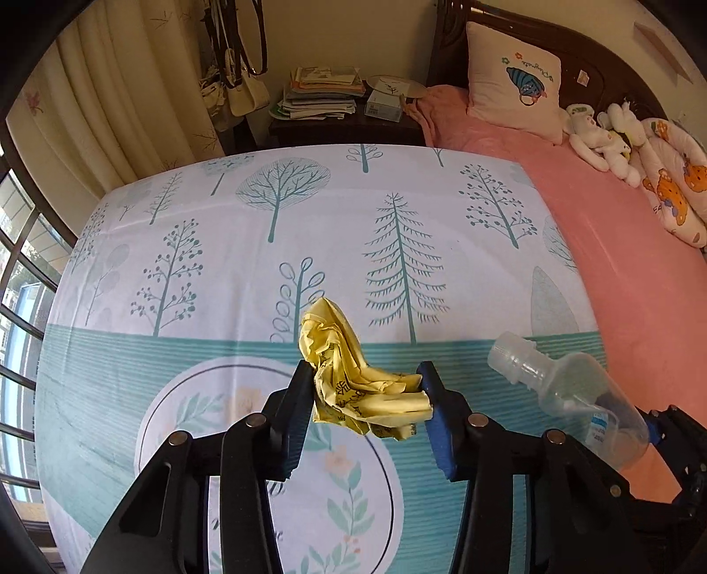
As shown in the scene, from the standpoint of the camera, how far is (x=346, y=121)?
63.9 centimetres

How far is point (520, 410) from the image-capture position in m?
0.158

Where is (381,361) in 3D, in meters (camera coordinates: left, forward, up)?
(-0.012, 0.174, -0.039)

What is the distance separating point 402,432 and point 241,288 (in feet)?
0.521

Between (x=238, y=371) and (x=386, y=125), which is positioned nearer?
(x=238, y=371)

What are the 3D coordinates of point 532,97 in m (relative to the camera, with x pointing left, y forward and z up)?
(-0.502, 0.521, 0.604)

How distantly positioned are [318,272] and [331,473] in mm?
141

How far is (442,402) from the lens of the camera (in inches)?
3.21

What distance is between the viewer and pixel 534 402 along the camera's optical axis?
160 millimetres

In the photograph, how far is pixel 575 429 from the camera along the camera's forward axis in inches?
5.82

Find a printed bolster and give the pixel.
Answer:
[672, 181]

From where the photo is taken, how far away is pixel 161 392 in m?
0.153

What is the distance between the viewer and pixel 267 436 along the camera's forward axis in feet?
0.223

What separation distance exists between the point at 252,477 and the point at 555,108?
1.060 m

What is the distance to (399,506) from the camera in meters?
0.130

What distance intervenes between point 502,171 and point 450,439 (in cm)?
33.1

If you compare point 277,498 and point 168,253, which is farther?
point 168,253

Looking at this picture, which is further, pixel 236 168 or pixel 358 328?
pixel 236 168
